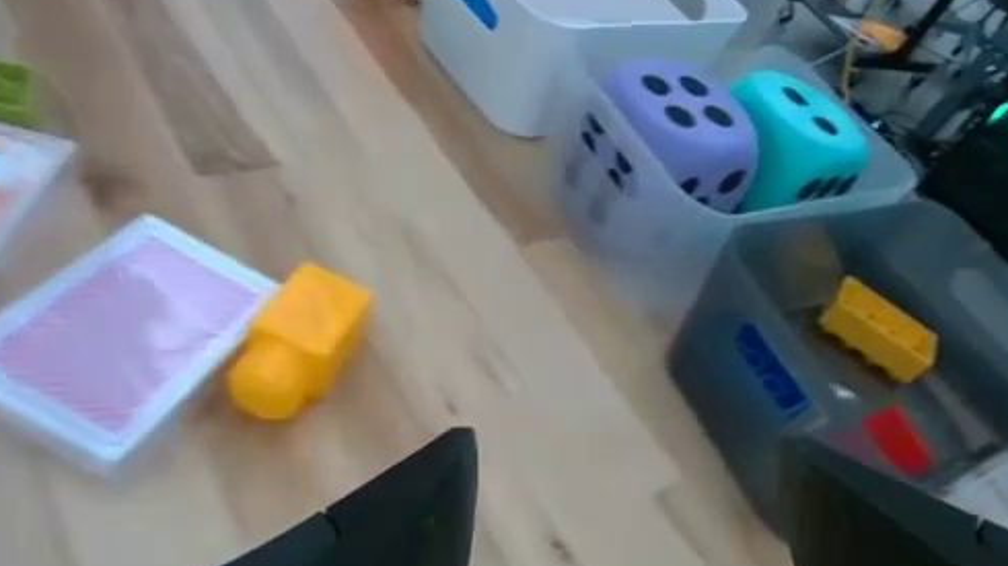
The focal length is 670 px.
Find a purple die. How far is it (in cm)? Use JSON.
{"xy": [681, 112], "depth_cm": 34.2}
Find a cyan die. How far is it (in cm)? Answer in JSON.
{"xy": [815, 155], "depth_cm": 37.3}
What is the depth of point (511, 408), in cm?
29.9
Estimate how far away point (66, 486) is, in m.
0.217
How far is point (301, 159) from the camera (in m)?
0.345
